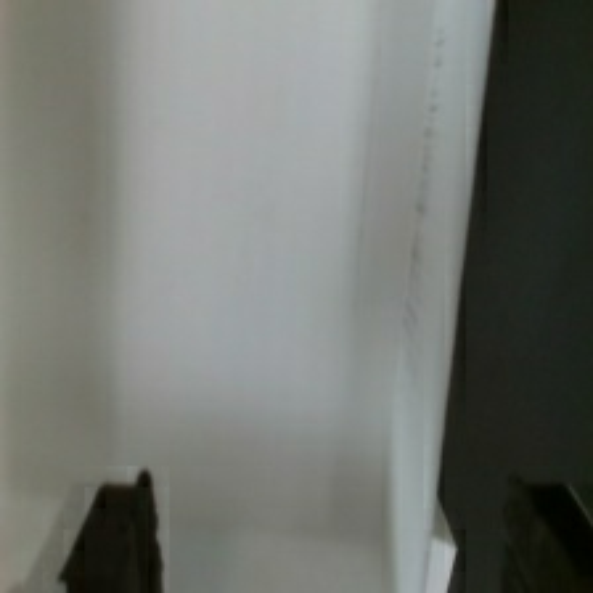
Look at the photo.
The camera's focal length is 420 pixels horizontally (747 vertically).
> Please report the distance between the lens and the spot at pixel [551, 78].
20.3 centimeters
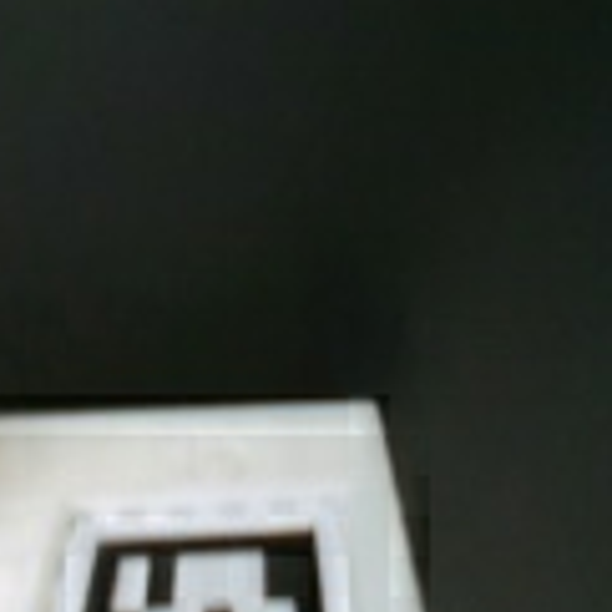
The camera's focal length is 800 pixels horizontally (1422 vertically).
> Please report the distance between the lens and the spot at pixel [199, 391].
10.4 centimeters
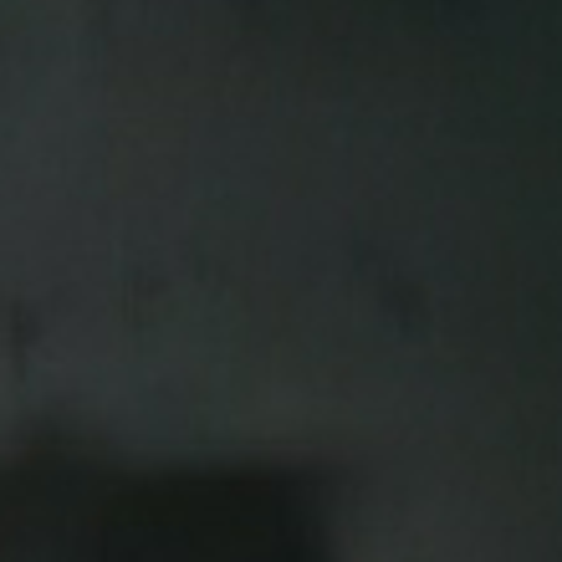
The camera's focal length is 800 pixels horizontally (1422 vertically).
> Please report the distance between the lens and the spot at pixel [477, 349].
14.7 centimeters
